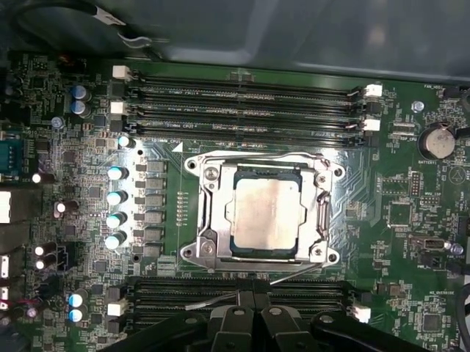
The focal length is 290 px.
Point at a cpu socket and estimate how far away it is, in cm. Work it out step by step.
Position in the image: (263, 213)
Endpoints: (198, 210), (329, 213)
Size in the image = sqrt((329 - 198)**2 + (213 - 210)**2) = 131 px
Real size ~ 8.3 cm
Depth = focal length * real size / size in the image = 290 * 8.3 / 131 = 18.4 cm
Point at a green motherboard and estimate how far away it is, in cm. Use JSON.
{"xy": [399, 203], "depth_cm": 19.5}
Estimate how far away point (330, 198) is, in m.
0.19
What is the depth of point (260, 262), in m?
0.19
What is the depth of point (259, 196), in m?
0.18
